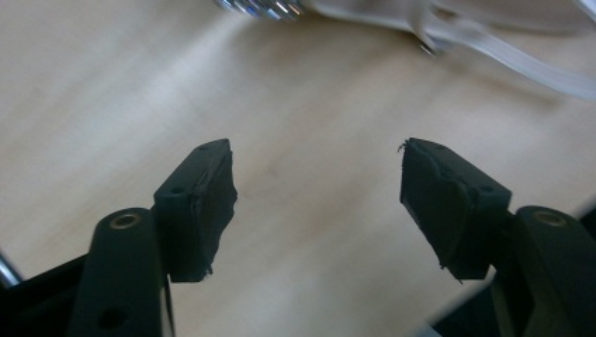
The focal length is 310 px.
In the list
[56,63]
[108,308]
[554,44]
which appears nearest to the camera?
[108,308]

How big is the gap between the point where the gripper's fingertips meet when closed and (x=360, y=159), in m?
0.081

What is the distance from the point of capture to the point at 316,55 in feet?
0.597

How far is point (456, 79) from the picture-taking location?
0.177 m

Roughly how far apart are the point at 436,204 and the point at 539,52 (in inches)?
5.93

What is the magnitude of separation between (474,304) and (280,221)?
0.125 metres

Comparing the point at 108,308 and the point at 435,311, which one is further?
the point at 435,311

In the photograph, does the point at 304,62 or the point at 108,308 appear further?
the point at 304,62

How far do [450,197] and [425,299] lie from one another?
0.127m

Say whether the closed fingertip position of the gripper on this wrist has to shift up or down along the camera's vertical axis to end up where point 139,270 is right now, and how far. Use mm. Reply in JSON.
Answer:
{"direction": "down", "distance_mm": 24}

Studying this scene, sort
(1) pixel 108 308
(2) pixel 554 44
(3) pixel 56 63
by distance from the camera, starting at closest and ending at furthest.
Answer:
(1) pixel 108 308, (2) pixel 554 44, (3) pixel 56 63

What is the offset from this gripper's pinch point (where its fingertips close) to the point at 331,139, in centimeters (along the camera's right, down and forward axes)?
(1.5, -1.3, 7.5)

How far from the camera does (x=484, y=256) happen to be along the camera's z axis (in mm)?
78

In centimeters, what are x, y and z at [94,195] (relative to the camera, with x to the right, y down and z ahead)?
(-13.0, 1.7, 19.4)

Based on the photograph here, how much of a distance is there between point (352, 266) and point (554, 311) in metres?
0.137

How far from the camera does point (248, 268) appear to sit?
18.8 cm

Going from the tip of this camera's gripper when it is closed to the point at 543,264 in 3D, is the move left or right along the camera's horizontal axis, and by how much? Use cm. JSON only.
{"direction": "right", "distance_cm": 4.2}

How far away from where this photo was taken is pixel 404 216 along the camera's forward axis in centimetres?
18.1

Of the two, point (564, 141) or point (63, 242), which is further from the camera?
point (63, 242)

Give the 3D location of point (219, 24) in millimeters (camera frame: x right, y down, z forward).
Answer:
(-48, -88, 186)

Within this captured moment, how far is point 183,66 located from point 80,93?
69mm

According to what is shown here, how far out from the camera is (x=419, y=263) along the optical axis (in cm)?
18.1

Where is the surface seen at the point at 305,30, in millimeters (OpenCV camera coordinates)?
(4, -83, 182)

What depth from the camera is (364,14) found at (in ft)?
0.589

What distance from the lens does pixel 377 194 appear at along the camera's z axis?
18.2 cm

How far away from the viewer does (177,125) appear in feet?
0.621

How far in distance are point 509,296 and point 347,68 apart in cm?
14.4
